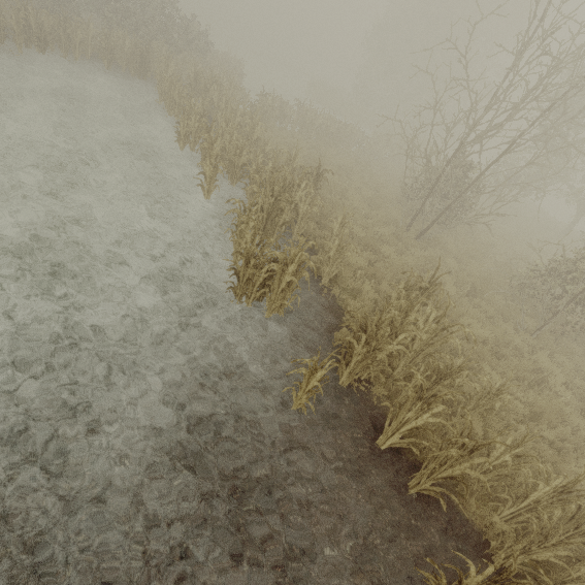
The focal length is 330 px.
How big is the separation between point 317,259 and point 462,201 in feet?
33.4

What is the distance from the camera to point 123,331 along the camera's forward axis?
5.55 metres

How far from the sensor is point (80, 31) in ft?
57.2

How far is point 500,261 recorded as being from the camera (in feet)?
49.1

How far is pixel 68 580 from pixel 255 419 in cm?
272

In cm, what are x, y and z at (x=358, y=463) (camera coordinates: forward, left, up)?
(510, -102, -268)

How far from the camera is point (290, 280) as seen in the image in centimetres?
663

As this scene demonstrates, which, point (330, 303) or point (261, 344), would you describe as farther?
point (330, 303)

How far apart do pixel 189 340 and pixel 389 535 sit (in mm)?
4253

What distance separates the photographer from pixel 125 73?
19.3 metres

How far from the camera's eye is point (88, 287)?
6.06m

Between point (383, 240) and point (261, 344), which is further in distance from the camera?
point (383, 240)

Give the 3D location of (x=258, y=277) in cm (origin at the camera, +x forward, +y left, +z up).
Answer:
(669, 70, 30)

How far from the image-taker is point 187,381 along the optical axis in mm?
5212

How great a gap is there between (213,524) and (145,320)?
3536 mm

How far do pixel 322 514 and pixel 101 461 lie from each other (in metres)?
2.93

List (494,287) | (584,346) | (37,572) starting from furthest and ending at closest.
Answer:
(494,287) > (584,346) > (37,572)

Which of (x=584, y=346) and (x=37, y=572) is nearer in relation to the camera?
(x=37, y=572)

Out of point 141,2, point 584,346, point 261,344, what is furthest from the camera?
point 141,2

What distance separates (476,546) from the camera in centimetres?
473

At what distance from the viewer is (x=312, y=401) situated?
18.8 ft
